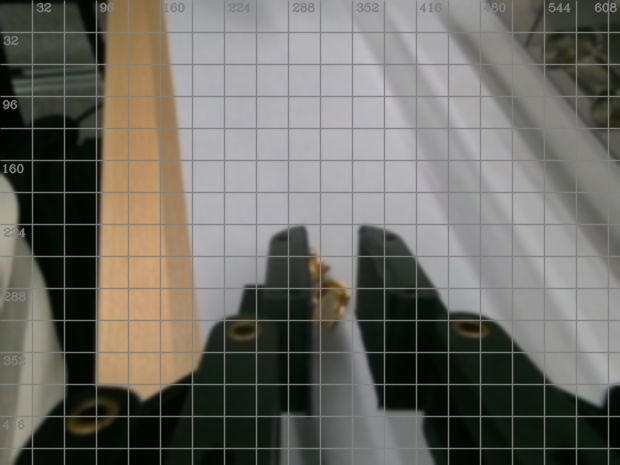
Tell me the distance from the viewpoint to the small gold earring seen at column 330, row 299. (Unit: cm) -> ~10.6 cm
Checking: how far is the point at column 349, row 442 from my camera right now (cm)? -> ~10.3 cm
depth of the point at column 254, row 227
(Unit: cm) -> ~13.5 cm
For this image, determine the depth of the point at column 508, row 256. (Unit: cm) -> ~13.7 cm
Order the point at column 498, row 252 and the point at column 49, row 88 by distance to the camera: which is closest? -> the point at column 498, row 252
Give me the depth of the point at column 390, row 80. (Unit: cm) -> ~18.3 cm
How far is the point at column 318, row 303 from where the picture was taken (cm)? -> ~10.7 cm
